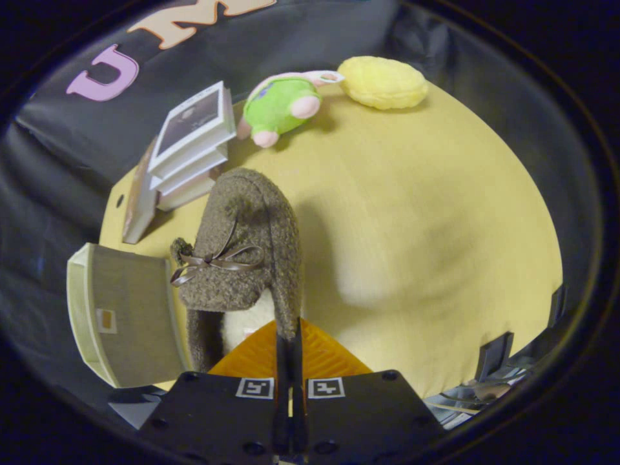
- the open box at (124, 313) depth value: 7.7 in
- range to the spot at pixel (325, 299): 9.2 in
- nearer of the spot at pixel (179, 129) and the round yellow table at (424, 213): the round yellow table at (424, 213)
- the green plush at (279, 106) depth value: 10.6 in
- the spot at pixel (457, 203) depth estimate: 9.5 in
- closer: the spot at pixel (269, 118) or the spot at pixel (316, 382): the spot at pixel (316, 382)
- lens-to-spot at pixel (358, 206) distance: 10.8 in
